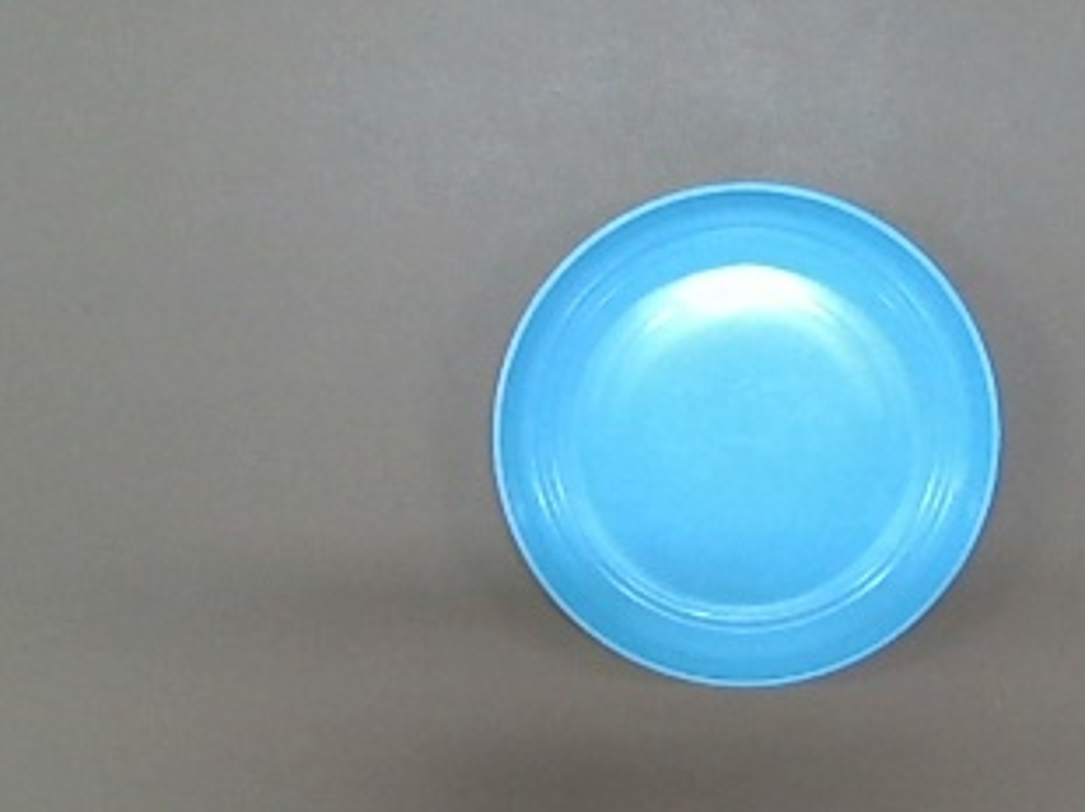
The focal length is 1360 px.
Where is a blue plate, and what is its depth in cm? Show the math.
Pixel: (750, 432)
Endpoints: (491, 435), (1002, 435)
Size in pixels = 1002 - 491 = 511 px
True size ≈ 19.9 cm
Depth = focal length · true size / size in pixels = 1360 · 19.9 / 511 = 53.0 cm
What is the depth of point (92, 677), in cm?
57.4
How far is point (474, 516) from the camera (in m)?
0.561
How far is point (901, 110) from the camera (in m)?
0.531
